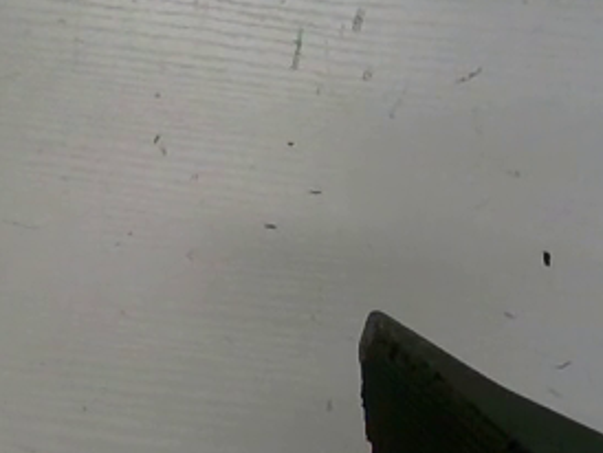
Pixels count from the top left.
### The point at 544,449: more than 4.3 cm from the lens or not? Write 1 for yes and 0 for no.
1

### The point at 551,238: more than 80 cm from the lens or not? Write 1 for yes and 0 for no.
0

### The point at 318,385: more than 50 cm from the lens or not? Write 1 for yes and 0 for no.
0

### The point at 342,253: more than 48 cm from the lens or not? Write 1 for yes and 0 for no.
0

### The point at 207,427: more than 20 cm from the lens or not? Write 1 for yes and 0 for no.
1

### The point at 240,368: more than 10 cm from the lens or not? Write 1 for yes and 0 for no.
1

